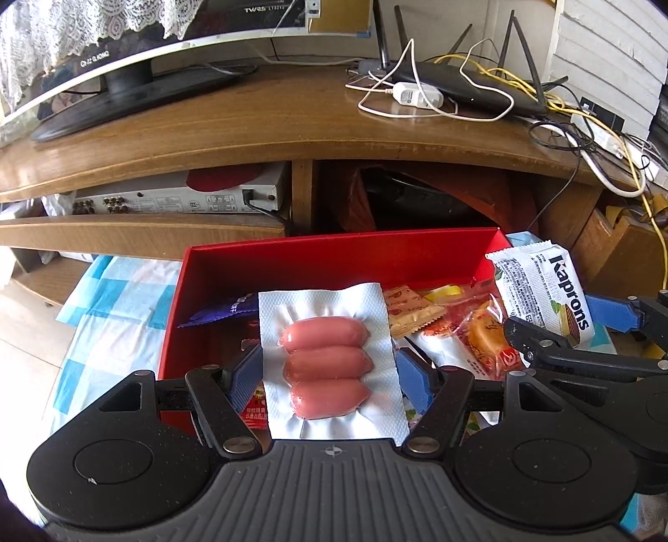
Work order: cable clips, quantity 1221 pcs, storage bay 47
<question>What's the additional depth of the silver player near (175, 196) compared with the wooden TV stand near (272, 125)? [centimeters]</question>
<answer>5.4 centimeters</answer>
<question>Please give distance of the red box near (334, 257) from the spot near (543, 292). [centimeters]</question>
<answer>16.3 centimeters</answer>
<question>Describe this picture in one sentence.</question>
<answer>A black gripper holds a clear-fronted pack of three pink sausage-like pieces over an open box of packaged snacks, in front of a wooden stand with a screen, cables and electronics.</answer>
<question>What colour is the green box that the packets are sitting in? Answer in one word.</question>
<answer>Red</answer>
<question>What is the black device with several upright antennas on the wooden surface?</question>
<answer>It looks like a Wi-Fi router.</answer>
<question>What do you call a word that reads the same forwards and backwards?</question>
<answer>A palindrome</answer>
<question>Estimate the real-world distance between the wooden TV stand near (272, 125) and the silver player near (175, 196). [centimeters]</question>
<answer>14.1 centimeters</answer>
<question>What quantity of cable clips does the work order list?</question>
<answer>1221 pcs</answer>
